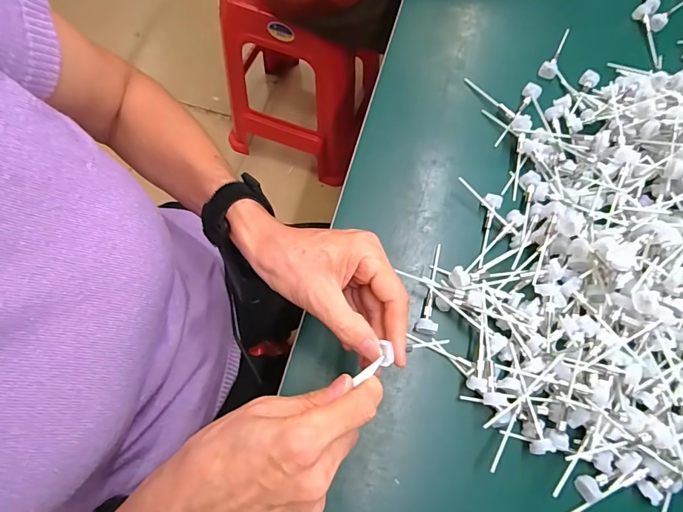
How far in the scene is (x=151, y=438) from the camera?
0.381 m

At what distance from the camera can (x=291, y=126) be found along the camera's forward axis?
113.7cm

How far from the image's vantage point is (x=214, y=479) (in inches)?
8.69

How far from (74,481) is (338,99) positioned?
0.936 m

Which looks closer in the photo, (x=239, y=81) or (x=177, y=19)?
(x=239, y=81)

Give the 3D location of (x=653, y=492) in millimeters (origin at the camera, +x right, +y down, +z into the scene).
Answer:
(246, 186, 327)

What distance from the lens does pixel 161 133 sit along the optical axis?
342 mm

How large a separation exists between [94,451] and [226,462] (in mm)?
94

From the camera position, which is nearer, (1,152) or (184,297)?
(1,152)

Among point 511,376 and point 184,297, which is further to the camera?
point 184,297

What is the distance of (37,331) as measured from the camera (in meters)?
0.218

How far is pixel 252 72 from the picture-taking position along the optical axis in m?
1.419

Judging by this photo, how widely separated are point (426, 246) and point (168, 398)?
280 millimetres

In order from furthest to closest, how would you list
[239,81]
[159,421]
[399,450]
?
[239,81]
[159,421]
[399,450]

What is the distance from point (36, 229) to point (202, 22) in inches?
70.89

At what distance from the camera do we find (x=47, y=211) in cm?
22.1

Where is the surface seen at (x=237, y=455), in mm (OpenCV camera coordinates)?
(-56, 107, 223)

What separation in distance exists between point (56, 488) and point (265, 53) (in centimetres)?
143.7

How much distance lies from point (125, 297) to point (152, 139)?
148 mm

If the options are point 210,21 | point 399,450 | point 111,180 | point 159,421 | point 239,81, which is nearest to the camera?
point 111,180

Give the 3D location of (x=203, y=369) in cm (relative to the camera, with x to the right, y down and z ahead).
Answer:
(-13.7, 11.2, 41.1)

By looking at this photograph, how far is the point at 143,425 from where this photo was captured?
14.49 inches

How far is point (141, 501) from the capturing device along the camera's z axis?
0.736 feet
